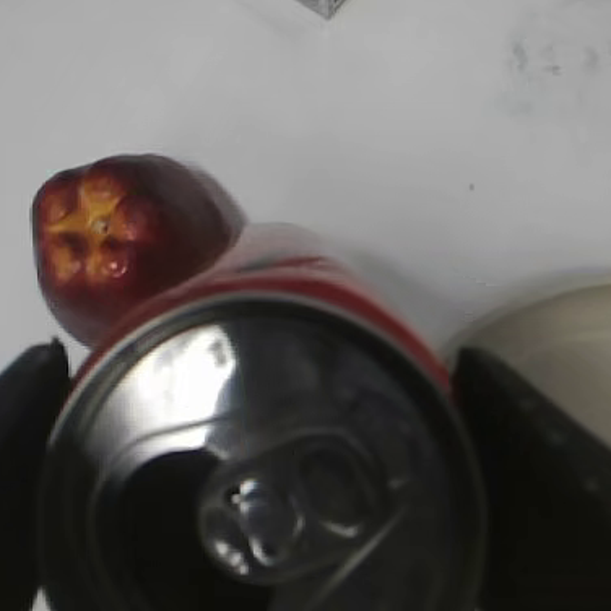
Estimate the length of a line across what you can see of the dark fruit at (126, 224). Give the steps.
True size ≈ 7.6 cm
Edge pixels: (39, 286), (201, 172)
Size in pixels = √((201 − 39)² + (286 − 172)²) = 198 px
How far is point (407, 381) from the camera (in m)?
0.09
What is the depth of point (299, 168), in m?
0.31
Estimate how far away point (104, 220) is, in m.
0.27
